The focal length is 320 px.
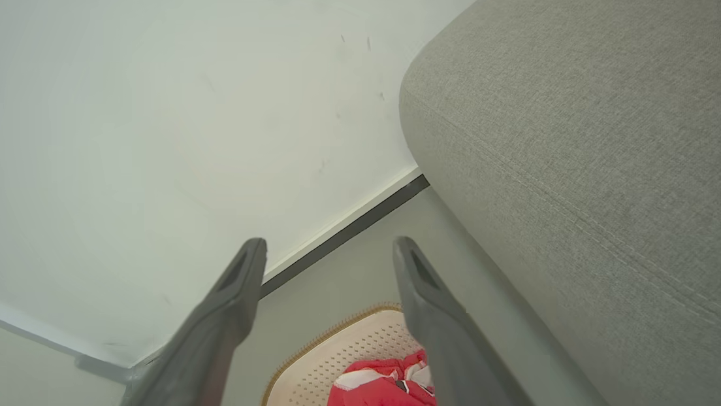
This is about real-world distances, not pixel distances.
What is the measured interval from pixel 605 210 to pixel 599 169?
28 mm

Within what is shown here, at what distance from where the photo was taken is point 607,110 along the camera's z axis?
0.219m

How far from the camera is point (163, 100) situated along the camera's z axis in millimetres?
571

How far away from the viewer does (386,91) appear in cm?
64.7

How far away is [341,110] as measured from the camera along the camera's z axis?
0.647m

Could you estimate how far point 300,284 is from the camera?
32.54 inches

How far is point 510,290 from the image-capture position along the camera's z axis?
515 mm

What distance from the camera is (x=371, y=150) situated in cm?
70.4

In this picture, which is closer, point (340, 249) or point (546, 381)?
point (546, 381)

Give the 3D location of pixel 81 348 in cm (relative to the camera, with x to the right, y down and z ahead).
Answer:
(-79.7, 41.0, 80.0)

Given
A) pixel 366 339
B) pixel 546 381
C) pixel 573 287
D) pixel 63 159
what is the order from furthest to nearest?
pixel 63 159
pixel 366 339
pixel 546 381
pixel 573 287

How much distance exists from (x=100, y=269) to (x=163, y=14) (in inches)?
23.64

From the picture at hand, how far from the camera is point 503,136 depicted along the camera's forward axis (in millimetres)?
282

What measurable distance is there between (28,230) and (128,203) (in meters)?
0.244

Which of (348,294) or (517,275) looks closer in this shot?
(517,275)

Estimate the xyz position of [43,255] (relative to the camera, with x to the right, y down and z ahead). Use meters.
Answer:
(-0.742, 0.119, 0.668)

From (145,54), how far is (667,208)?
0.683 metres

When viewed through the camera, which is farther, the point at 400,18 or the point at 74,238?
the point at 74,238

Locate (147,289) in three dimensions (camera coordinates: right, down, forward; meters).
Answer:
(-0.559, 0.223, 0.776)

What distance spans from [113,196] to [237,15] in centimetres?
44.4

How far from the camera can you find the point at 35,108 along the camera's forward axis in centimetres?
52.8

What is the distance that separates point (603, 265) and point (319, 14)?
55.1cm

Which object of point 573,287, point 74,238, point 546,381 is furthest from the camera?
point 74,238
